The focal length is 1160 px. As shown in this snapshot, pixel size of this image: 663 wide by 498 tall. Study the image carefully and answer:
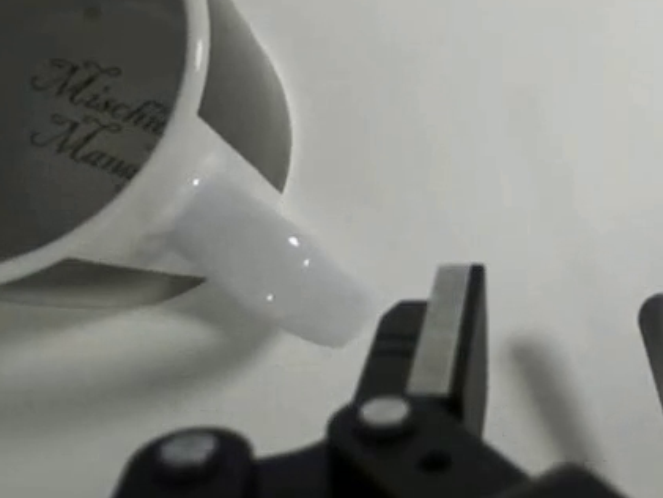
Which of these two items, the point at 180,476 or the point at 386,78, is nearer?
the point at 180,476

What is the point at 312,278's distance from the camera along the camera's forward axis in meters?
0.222

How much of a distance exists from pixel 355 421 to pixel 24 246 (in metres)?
0.196

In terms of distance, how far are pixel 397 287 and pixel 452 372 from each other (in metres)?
0.173

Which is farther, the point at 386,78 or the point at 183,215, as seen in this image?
the point at 386,78

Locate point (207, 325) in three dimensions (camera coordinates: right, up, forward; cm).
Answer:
(-3.0, -1.9, 30.3)

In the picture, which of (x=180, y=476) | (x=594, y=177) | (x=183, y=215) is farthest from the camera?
(x=594, y=177)

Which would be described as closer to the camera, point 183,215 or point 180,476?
point 180,476

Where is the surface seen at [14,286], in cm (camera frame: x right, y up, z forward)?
(-5.3, -0.6, 21.3)

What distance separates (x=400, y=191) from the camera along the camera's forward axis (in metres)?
0.301

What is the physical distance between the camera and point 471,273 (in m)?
0.151

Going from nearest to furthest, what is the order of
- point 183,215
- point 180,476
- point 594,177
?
point 180,476 → point 183,215 → point 594,177

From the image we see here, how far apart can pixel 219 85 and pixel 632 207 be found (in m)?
0.126

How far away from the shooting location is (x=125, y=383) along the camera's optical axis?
30.4cm

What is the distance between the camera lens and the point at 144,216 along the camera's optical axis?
21.1 centimetres

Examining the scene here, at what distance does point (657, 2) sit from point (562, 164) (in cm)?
5.3

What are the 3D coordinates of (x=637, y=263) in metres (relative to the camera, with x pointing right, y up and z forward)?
(0.079, -0.004, 0.291)

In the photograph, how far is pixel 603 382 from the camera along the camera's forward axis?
0.288 meters

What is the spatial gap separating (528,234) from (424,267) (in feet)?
0.093

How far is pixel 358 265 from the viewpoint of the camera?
0.300 m

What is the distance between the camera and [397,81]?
30.4 cm

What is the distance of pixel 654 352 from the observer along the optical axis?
0.277 meters

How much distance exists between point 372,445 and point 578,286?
0.624 feet
